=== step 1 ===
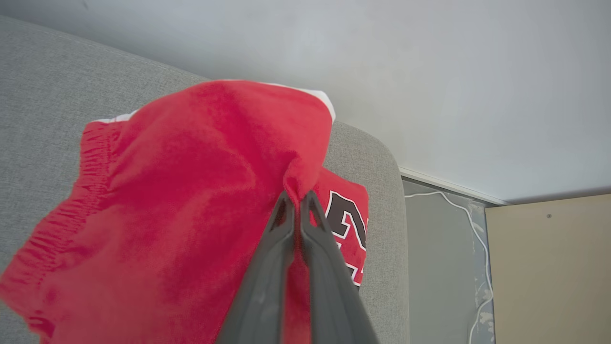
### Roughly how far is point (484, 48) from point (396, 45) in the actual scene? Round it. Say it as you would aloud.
Ten centimetres.

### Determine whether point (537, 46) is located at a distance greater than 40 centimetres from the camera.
No.

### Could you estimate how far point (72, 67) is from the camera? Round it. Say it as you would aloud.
Twenty-one centimetres.

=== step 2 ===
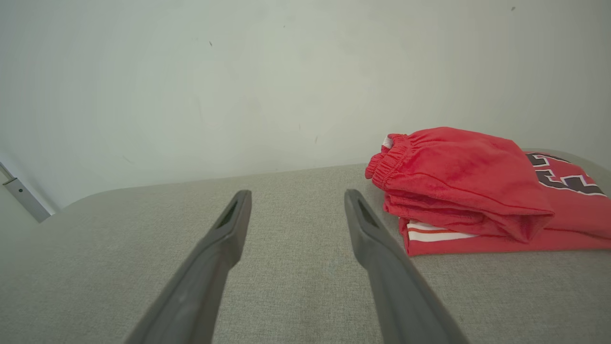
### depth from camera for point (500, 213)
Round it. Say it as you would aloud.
Nineteen centimetres.

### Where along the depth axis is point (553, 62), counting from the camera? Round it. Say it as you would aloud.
Forty centimetres.

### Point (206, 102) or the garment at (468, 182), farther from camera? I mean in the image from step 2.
Point (206, 102).

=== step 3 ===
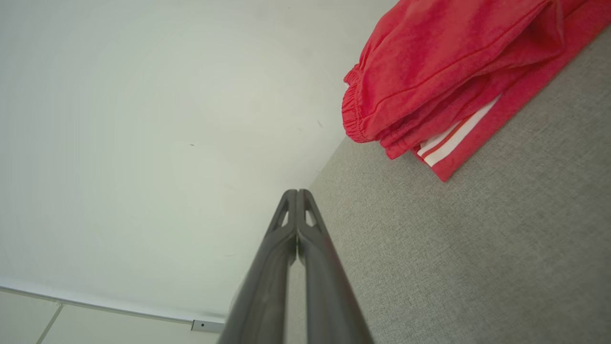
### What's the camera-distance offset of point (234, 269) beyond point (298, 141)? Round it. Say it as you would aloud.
Twenty-nine centimetres.

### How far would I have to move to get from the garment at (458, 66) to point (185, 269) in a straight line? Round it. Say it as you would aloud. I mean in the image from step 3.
Ninety-five centimetres.

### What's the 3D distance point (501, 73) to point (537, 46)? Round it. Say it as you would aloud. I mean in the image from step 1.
Five centimetres.

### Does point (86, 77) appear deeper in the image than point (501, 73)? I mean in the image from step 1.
No.

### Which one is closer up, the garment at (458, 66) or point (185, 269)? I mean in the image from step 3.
The garment at (458, 66).

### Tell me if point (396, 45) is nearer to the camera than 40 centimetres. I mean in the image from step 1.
Yes.

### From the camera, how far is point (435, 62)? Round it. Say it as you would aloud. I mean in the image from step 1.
Twenty-nine centimetres.

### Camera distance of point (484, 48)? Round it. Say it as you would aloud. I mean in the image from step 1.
Twenty-seven centimetres.

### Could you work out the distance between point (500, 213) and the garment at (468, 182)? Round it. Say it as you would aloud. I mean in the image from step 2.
Four centimetres.

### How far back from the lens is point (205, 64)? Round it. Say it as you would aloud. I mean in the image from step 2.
Forty-nine centimetres.

